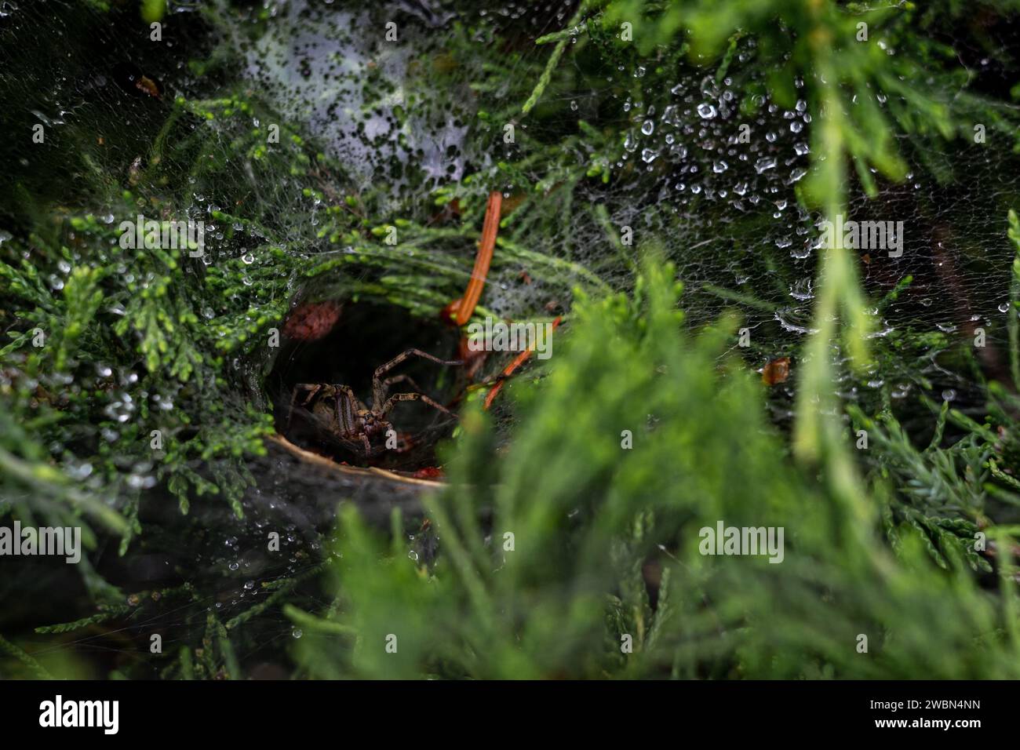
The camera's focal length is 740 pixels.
Question: Measure how far the spider near (355,413) and the orange dried needle near (480,260) are from each other. Measure in centimetres.
Answer: About 3.7 centimeters.

Question: Measure how far the spider web tunnel near (356,369) and point (362,41) are from each other. Measure in centimetres.
Answer: About 6.2 centimeters.

Question: Measure how far point (591,78) and point (972,271) are from each other. Measure in centimetres.
Answer: About 7.1 centimeters.

